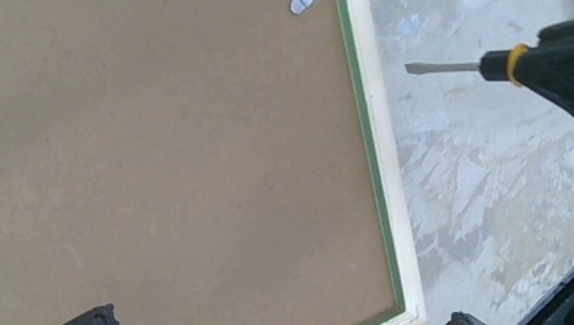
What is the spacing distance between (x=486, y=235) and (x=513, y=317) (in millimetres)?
69

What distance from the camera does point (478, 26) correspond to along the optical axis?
40.8cm

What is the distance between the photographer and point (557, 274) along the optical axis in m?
0.457

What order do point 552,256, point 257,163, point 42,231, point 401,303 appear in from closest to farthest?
point 42,231 → point 257,163 → point 401,303 → point 552,256

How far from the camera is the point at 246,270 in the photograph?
1.042ft

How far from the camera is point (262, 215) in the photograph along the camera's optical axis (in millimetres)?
322

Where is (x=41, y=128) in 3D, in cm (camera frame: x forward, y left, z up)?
(26.9, 10.3, 1.4)

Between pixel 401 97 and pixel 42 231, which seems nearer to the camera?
pixel 42 231

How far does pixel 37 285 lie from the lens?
0.268 meters

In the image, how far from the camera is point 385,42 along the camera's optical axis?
371 millimetres

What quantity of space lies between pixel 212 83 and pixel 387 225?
13.0 cm

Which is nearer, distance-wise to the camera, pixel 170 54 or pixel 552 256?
pixel 170 54

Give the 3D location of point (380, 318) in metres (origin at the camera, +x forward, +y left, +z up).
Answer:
(0.363, -0.056, -0.093)

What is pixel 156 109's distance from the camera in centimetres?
29.4

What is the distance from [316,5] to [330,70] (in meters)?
0.034

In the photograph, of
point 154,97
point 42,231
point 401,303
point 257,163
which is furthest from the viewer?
point 401,303

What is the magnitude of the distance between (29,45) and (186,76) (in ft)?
0.224

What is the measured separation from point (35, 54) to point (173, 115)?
63 mm

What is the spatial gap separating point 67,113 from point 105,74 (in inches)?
0.95

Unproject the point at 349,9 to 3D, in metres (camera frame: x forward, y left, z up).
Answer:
(0.346, -0.034, 0.082)

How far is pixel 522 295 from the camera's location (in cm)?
43.9

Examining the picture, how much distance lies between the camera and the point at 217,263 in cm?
31.0
